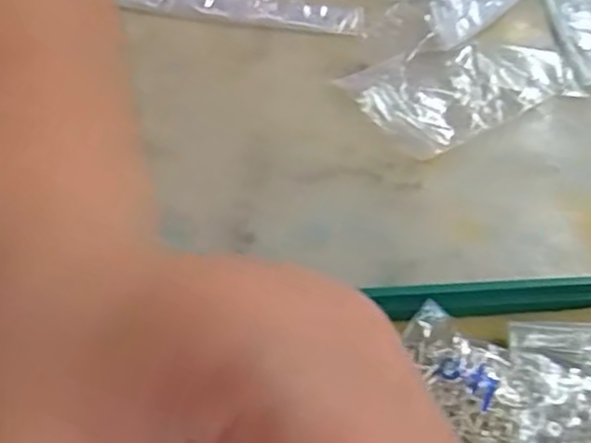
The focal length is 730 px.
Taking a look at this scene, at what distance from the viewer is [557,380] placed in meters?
0.221

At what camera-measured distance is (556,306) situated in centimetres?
24.3

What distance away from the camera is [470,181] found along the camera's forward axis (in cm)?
30.3

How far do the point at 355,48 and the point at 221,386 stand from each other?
282 millimetres

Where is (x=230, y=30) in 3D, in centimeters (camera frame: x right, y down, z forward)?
(-3.1, -9.1, 34.9)

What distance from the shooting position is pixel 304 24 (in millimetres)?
359

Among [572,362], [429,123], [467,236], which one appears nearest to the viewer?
[572,362]

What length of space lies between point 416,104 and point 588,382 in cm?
14.7

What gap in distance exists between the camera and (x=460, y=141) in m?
0.317

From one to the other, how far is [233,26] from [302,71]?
0.138ft

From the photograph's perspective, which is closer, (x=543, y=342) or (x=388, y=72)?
(x=543, y=342)

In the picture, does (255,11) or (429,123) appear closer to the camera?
(429,123)

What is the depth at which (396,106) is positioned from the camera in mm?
325

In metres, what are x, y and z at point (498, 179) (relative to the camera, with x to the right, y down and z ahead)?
(0.084, -0.018, 0.308)

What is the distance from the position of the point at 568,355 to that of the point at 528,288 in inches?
0.93

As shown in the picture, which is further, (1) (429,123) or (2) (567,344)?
(1) (429,123)

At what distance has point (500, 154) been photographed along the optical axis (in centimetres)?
31.8

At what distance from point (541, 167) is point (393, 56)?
3.41 inches

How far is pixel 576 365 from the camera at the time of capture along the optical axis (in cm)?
22.5

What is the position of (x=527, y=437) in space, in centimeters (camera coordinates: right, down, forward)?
(6.5, 6.1, 20.9)

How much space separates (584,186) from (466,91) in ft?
0.217

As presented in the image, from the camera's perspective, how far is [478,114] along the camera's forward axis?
326 millimetres

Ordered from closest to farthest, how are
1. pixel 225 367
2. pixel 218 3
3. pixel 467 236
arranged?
pixel 225 367, pixel 467 236, pixel 218 3
